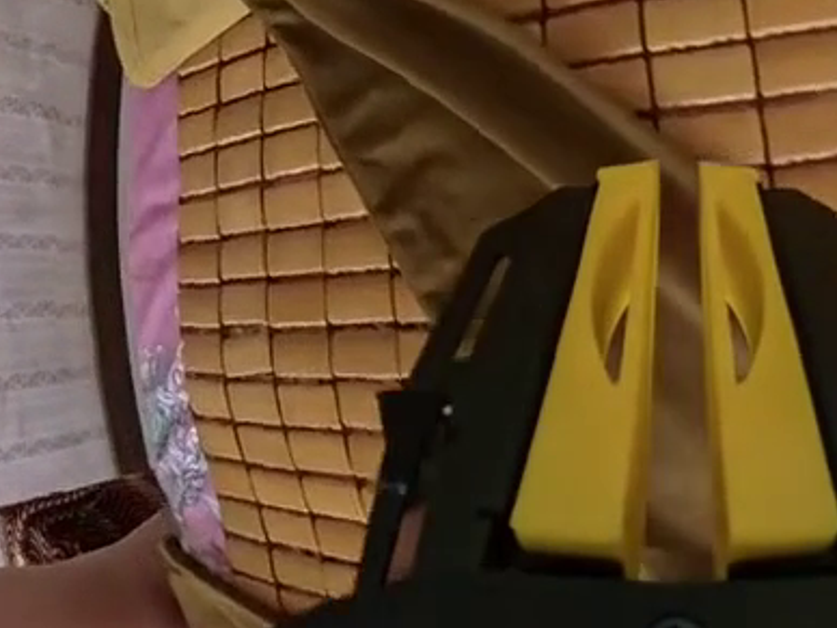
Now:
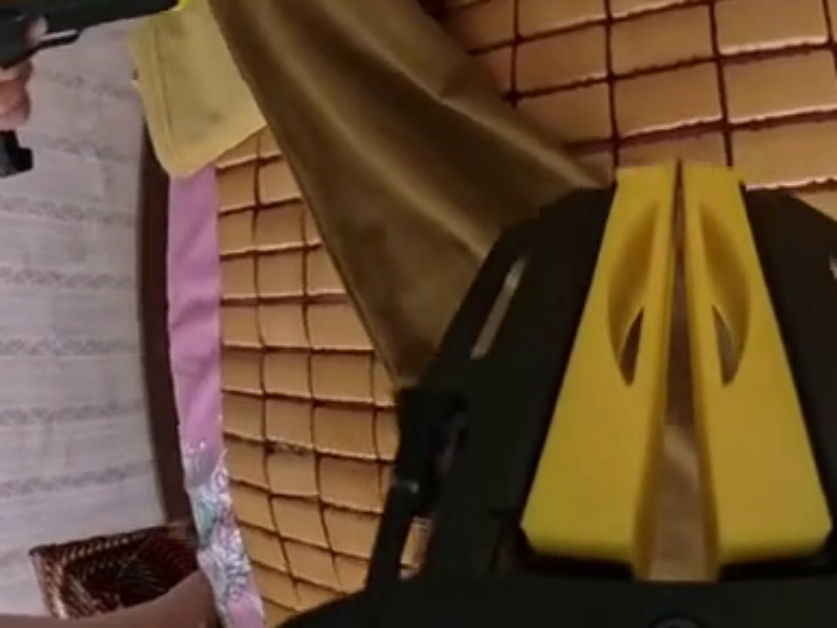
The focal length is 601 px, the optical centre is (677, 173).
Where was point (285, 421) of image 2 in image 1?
[242, 305]
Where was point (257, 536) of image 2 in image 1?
[214, 428]
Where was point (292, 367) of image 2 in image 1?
[249, 251]
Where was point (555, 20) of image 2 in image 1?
out of view
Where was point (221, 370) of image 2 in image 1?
[178, 267]
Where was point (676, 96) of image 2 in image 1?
out of view
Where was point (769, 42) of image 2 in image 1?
out of view
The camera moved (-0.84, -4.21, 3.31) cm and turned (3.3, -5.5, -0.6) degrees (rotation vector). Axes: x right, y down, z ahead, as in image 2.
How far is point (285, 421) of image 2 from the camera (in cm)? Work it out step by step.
Match in image 1: (242, 305)
Lens distortion: too large to triangulate
Depth by eye ≈ 25.3 cm
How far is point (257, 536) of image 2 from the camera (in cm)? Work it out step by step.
Match in image 1: (214, 428)
Lens distortion: too large to triangulate
Depth by eye ≈ 24.9 cm
